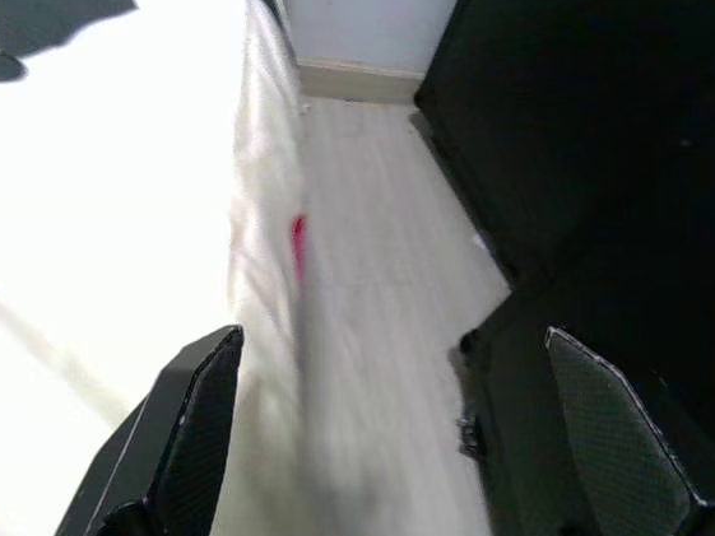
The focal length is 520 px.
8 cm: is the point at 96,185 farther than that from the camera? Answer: yes
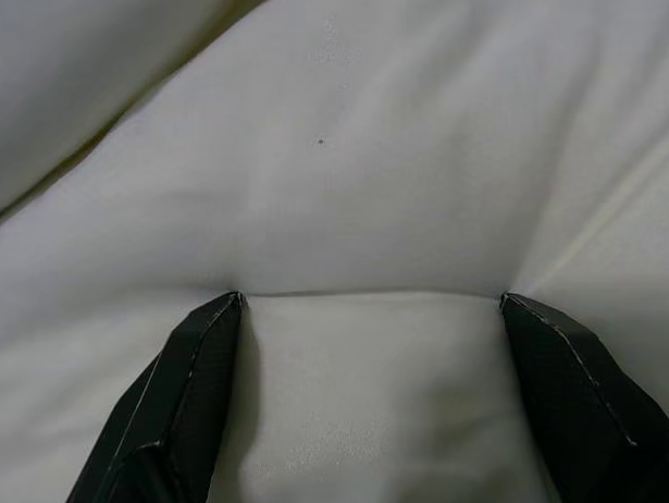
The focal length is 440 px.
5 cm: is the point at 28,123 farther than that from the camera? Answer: yes
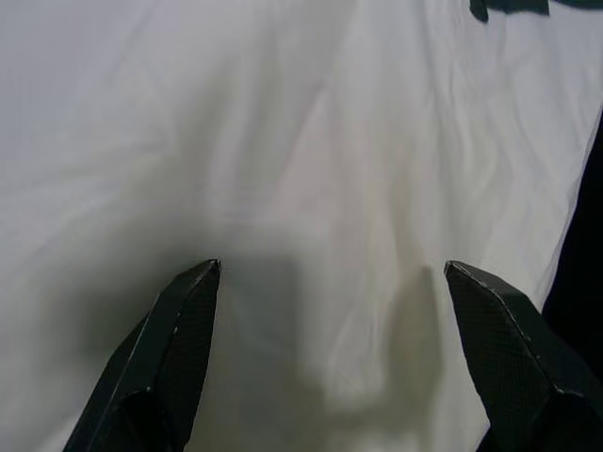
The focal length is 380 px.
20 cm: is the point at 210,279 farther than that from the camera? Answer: no
